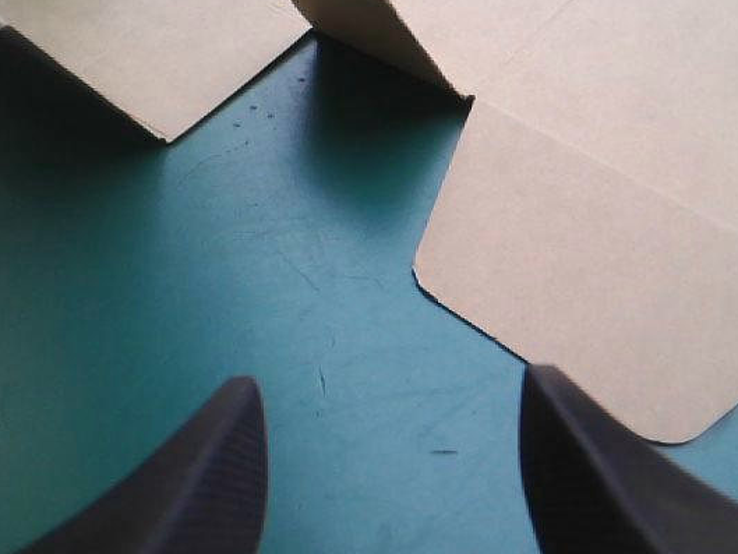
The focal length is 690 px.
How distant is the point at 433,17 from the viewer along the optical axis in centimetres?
36.8

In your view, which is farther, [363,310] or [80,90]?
[80,90]

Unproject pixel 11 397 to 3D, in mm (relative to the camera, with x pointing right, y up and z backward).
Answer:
(-131, -44, -262)

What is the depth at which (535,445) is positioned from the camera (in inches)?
4.31

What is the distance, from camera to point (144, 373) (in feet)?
0.871

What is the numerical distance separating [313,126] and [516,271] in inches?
4.80

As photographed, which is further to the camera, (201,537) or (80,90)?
(80,90)

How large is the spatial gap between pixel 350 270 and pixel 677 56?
0.206 metres

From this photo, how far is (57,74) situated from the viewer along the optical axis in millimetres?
353

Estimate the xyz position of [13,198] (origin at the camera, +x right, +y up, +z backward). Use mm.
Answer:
(-157, 35, -311)

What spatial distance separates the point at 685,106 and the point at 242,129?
21.4 centimetres

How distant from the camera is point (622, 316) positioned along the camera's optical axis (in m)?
0.271

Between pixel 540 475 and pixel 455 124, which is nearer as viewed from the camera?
pixel 540 475

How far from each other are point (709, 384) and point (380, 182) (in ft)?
0.512

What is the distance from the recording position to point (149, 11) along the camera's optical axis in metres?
0.377

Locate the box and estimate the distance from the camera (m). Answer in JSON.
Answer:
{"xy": [639, 150], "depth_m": 0.315}

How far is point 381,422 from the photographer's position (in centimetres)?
25.3

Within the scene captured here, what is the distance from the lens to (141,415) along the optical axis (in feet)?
0.843
